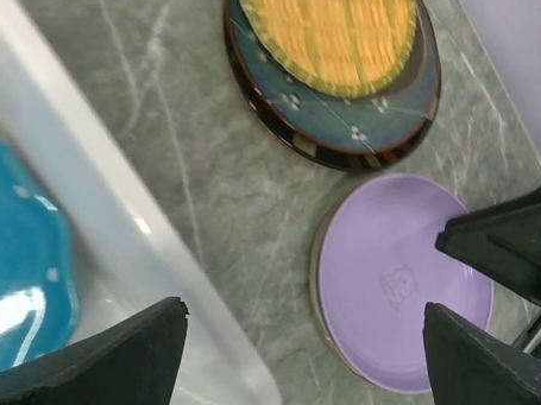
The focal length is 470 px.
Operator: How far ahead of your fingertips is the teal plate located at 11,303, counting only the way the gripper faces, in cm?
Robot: Counting only the direction the gripper points, the teal plate located at 11,303 is ahead of the jaw tips by 4.9 cm.
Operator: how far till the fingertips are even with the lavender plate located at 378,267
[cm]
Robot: The approach depth from the fingertips to the lavender plate located at 378,267 is about 18.8 cm.
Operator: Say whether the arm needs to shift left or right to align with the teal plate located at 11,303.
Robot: The lateral correction needed for the teal plate located at 11,303 is to the left.
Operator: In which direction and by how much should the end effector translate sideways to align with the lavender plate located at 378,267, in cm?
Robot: Seen from the wrist camera, the lavender plate located at 378,267 is offset from the fingertips by 5.5 cm right.
